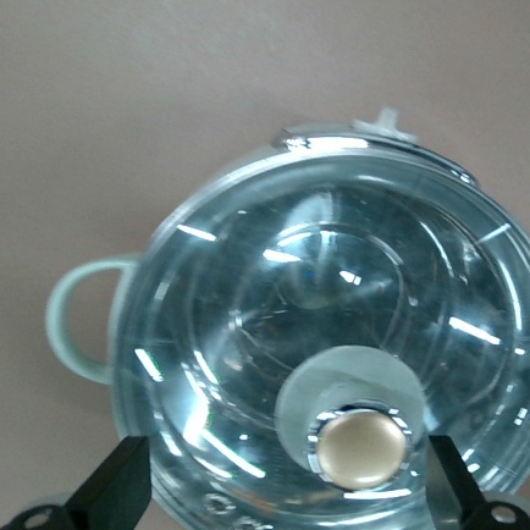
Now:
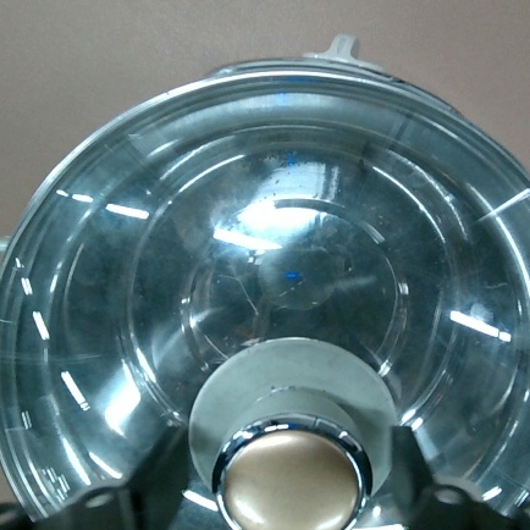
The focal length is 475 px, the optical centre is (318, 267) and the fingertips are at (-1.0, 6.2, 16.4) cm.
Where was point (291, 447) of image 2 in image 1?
[363, 422]
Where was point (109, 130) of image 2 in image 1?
[223, 188]
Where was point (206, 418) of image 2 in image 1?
[293, 401]
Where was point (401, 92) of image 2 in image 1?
[431, 165]
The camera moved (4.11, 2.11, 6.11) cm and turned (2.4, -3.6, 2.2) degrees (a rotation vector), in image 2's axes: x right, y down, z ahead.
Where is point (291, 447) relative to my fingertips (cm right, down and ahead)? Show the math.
Match in image 1: (363, 422)
Lens distortion: small
With the camera's turn undone = (363, 422) rotated by (-2.4, 3.6, -2.2) degrees = (401, 443)
Shift in x = 401 − 291 = 110 px
Pixels from centre = 401 − 318 = 83 px
Depth = (focal length × move right − pixels from centre × move ahead) / shift = (475 × 4.11 − 83 × 6.11) / 110 = (1952.25 − 507.13) / 110 = 1445.12 / 110 = 13.1 cm
Right of the camera = (x − centre x) × depth / focal length = (291 − 318) × 13.1 / 475 = -0.7 cm
Down from the camera = (y − centre y) × depth / focal length = (447 − 267) × 13.1 / 475 = 5.0 cm
Offset = (right, down, depth) − fingertips = (-0.7, 5.0, 13.1) − (-1.0, 6.2, 16.4) = (0.3, -1.2, -3.3) cm
Would closing now pinch that exact spot? maybe
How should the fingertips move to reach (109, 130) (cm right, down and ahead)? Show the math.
Match in image 1: (223, 188)
Lens distortion: small
With the camera's turn undone = (223, 188) rotated by (-2.4, 3.6, -2.2) degrees = (252, 212)
Shift in x = 252 − 109 = 143 px
Pixels from centre = 252 − 318 = -66 px
Depth = (focal length × move right − pixels from centre × move ahead) / shift = (475 × 4.11 − (-66) × 6.11) / 143 = (1952.25 − (-403.26)) / 143 = 2355.51 / 143 = 16.5 cm
Right of the camera = (x − centre x) × depth / focal length = (109 − 318) × 16.5 / 475 = -7.3 cm
Down from the camera = (y − centre y) × depth / focal length = (130 − 267) × 16.5 / 475 = -4.8 cm
Offset = (right, down, depth) − fingertips = (-7.3, -4.8, 16.5) − (-1.0, 6.2, 16.4) = (-6.3, -11.0, 0.1) cm
Would closing now pinch that exact spot? no
